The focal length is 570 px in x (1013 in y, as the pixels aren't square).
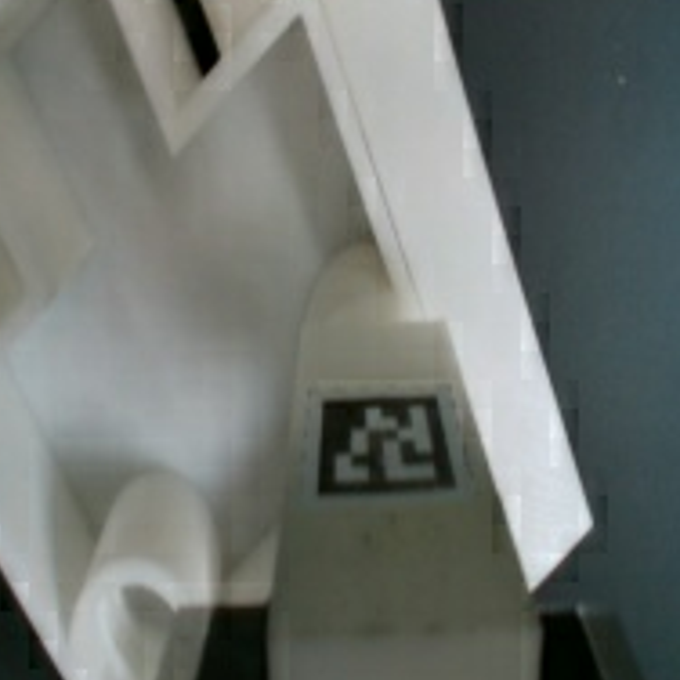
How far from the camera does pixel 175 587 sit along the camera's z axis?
14.6cm

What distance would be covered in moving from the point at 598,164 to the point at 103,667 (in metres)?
0.155

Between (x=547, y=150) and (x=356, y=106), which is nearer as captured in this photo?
(x=356, y=106)

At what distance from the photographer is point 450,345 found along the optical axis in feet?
0.330

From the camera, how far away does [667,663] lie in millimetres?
188

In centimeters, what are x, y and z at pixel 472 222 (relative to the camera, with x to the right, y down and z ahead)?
(2.9, -1.5, 12.5)

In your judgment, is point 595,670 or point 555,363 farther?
point 555,363

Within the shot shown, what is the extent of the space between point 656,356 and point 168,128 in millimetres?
139

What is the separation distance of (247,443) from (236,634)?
9.0 cm

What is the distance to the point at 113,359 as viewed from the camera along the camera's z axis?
16.0 cm

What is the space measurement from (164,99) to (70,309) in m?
0.056

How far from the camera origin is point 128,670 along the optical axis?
16.4cm

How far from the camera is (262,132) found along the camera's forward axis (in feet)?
0.487

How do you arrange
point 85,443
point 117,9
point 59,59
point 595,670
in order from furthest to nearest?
point 85,443
point 59,59
point 117,9
point 595,670

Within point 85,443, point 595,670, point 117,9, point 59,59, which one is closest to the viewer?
point 595,670

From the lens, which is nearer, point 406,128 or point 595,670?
point 595,670

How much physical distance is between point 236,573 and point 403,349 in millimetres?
93

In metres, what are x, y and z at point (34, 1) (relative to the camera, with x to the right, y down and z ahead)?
(-0.070, -0.044, 0.133)

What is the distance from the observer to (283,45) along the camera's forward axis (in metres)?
0.144

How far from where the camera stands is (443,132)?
121 mm

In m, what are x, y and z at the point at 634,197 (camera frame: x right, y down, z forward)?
(0.081, -0.022, 0.157)

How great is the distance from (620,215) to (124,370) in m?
0.140

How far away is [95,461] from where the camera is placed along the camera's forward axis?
165 millimetres
